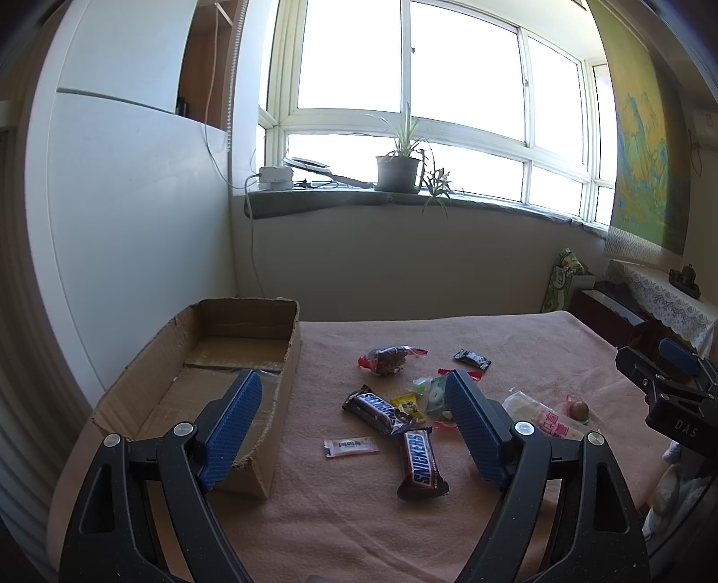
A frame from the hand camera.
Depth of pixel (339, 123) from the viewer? 51 inches
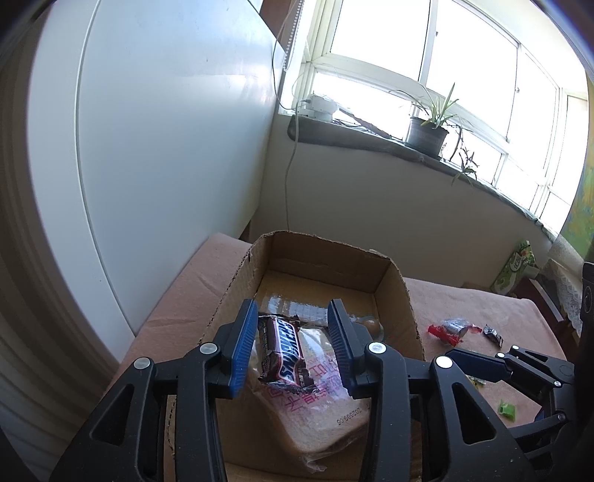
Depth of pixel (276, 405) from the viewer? 5 inches
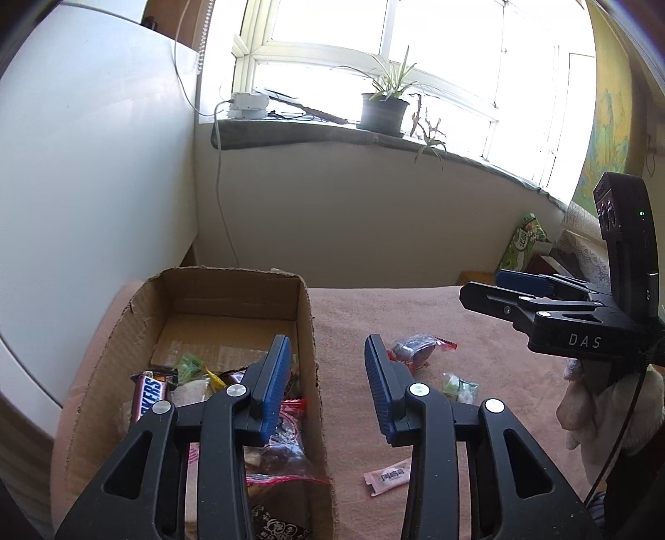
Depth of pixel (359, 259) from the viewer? 32 inches
